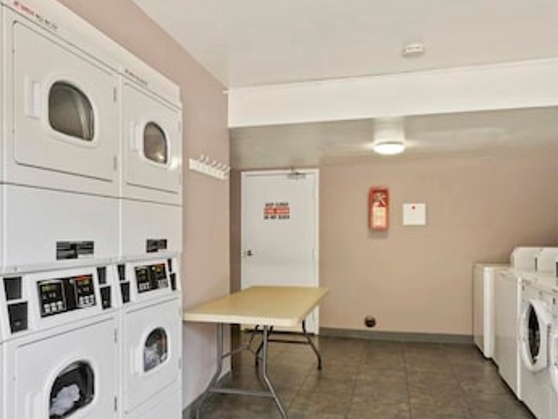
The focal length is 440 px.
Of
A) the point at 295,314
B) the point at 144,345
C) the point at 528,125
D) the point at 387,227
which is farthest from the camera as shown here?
the point at 387,227

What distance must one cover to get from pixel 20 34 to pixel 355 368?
3.91 m

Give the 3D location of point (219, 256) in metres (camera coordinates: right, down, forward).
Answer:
(-0.50, 0.39, 3.57)

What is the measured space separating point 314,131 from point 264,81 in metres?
0.64

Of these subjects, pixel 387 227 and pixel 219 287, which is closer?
pixel 219 287

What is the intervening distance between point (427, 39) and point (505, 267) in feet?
8.63

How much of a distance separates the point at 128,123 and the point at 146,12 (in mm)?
805

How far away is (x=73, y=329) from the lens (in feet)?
5.58

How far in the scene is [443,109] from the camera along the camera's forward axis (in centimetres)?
346

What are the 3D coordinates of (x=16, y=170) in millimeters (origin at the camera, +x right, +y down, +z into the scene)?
(-894, -132, 1442)

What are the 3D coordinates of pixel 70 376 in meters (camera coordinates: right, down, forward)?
(-0.88, 0.70, 1.76)

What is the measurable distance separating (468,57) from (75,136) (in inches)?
107

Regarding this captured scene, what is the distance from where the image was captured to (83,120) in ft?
6.09

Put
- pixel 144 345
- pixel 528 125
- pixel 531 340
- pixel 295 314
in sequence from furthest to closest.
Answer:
pixel 528 125
pixel 531 340
pixel 295 314
pixel 144 345

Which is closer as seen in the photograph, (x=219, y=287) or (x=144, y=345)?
(x=144, y=345)

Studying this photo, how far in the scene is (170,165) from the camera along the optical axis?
2.57 metres

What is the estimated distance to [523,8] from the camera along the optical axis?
8.58ft

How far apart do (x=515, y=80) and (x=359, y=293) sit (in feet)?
9.95

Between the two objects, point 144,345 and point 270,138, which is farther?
point 270,138

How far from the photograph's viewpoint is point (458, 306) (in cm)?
539

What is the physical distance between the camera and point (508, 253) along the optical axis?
533 cm

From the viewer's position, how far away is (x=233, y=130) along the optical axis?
3.87 meters

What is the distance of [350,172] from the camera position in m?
5.65
